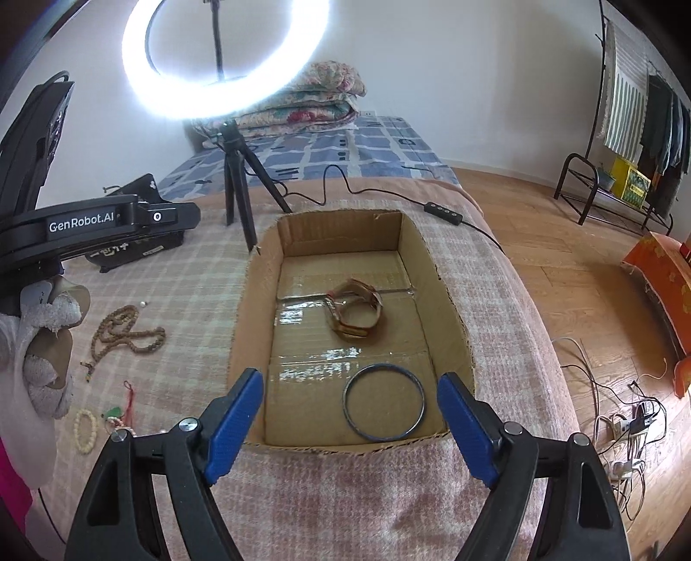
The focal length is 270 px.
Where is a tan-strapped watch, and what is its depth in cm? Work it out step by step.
Location: (366, 293)
Edges: (325, 300), (380, 314)
Size in pixels = sqrt((380 - 325)**2 + (314 - 300)**2) = 57 px
Actual size ~ 6.0 cm
Distance from the camera = focal length * actual size / size in pixels = 270 * 6.0 / 57 = 28.4 cm
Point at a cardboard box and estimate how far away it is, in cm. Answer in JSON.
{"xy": [284, 335], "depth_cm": 26.4}
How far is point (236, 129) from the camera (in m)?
0.282
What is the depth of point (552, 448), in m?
0.057
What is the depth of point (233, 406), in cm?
8.2
